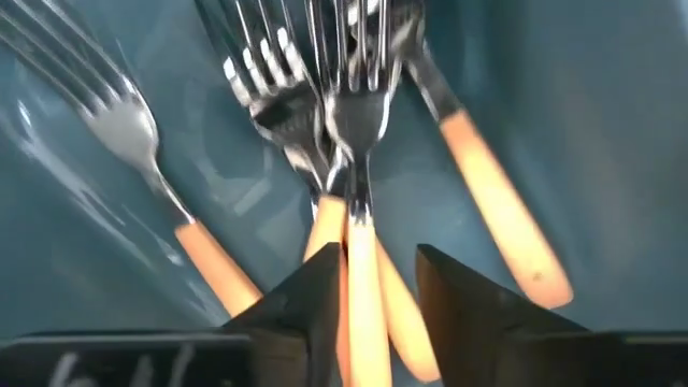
Input: Along the viewing direction, how far away is the fork near (41, 33)?
A: 8.8 inches
B: 4.5 inches
Output: B
Input: What gripper opening do I need for the orange handle near (524, 247)?
Output: 0.7 inches
